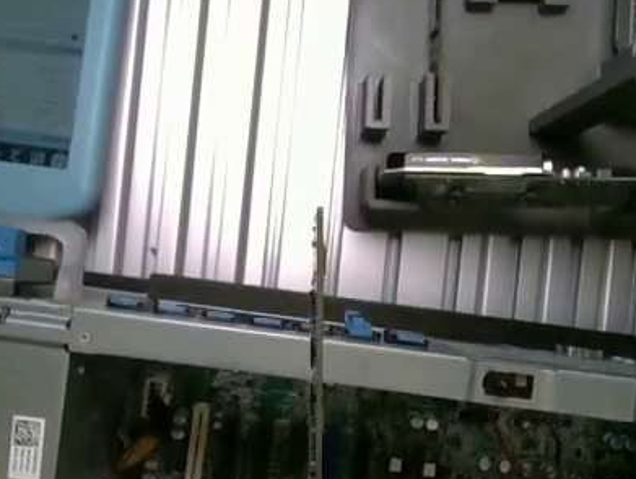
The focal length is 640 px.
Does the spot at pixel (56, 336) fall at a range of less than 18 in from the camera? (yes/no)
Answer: Yes.
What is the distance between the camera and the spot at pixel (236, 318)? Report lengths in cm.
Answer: 39.0 cm.
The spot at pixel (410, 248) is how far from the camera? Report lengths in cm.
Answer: 42.5 cm.
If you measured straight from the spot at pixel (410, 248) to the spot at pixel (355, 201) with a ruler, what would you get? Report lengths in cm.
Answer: 4.8 cm.
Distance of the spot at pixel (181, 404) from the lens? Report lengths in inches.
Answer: 15.2 in.
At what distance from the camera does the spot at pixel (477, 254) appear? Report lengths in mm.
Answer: 428 mm.
